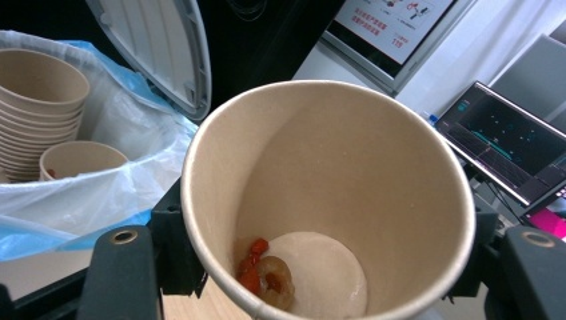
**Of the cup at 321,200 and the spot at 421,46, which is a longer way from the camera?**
spot at 421,46

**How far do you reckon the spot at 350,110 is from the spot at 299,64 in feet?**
5.0

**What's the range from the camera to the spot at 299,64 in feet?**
5.0

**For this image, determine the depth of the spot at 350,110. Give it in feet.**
0.3

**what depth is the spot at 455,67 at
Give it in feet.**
4.2

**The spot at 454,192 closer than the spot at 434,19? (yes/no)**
Yes.

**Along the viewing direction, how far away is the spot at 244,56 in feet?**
5.1

